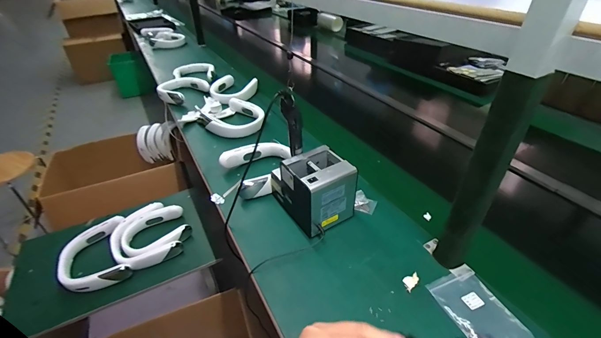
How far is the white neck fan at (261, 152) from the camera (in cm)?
90.8
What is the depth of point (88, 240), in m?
0.899
